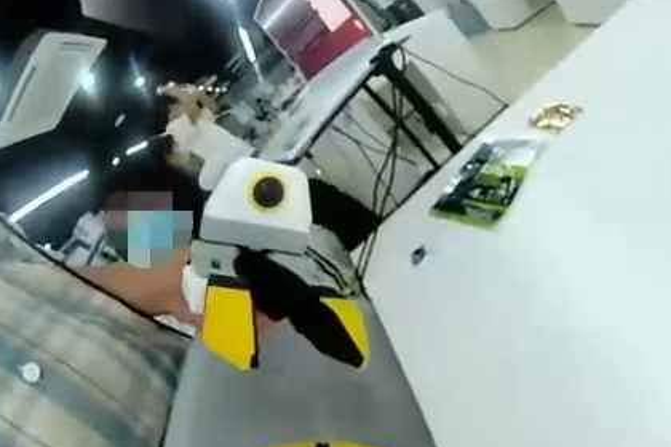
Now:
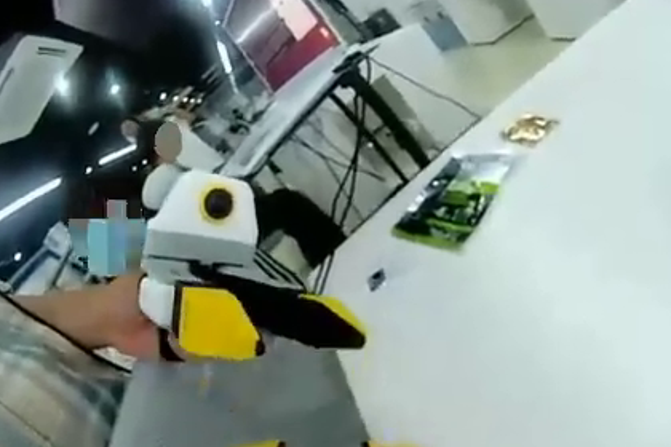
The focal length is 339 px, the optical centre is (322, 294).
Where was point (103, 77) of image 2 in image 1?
[127, 70]
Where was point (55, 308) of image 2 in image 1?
[112, 279]
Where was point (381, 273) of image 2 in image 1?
[421, 249]
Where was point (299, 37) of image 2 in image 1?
[333, 29]
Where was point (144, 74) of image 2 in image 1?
[168, 66]
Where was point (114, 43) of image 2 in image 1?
[143, 35]
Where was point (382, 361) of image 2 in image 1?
[424, 329]
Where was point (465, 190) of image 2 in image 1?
[497, 173]
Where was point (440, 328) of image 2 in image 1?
[477, 297]
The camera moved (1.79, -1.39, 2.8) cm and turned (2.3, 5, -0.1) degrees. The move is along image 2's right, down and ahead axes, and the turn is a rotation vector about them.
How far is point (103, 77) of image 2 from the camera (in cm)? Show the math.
In image 1: (127, 70)
Lens distortion: too large to triangulate
Estimated depth ≈ 270.3 cm
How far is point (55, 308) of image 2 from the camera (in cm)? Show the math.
In image 1: (112, 279)
Lens distortion: too large to triangulate
Estimated depth ≈ 23.2 cm
